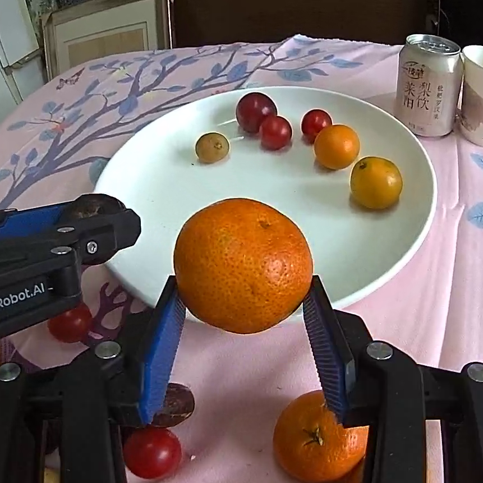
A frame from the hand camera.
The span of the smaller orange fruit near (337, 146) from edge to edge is 0.036 metres.
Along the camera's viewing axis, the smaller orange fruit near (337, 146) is 0.258 metres out.
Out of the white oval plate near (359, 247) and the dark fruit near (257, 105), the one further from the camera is the dark fruit.
